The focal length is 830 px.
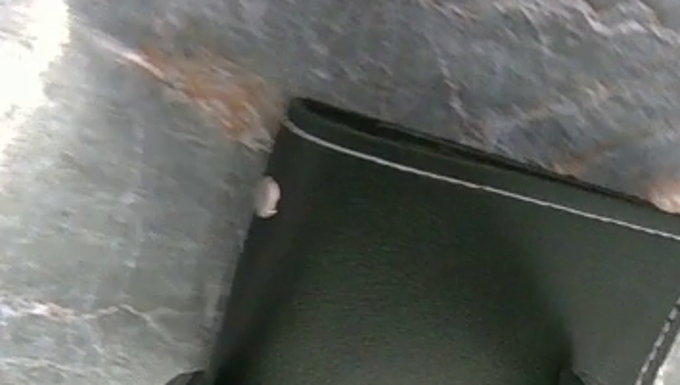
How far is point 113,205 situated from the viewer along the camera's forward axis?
14.2 centimetres

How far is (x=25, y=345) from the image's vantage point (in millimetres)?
150

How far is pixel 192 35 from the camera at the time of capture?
0.437 feet

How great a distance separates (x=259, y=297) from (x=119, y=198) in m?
0.030

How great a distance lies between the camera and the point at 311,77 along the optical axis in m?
0.137

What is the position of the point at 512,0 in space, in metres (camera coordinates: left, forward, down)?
(-0.028, 0.135, -0.030)

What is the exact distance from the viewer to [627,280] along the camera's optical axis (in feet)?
0.447

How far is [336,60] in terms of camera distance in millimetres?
136

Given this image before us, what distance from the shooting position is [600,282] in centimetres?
13.6

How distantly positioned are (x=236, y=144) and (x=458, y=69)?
0.126 ft

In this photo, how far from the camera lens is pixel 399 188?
0.127 metres

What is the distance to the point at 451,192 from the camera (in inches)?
5.03

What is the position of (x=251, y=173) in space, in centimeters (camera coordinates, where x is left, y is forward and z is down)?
(1.4, 14.2, -0.3)

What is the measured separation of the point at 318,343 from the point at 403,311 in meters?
0.015

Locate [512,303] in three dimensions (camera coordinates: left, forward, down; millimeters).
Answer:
(-29, 135, 18)

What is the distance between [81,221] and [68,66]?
0.026m

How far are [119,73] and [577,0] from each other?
74 millimetres
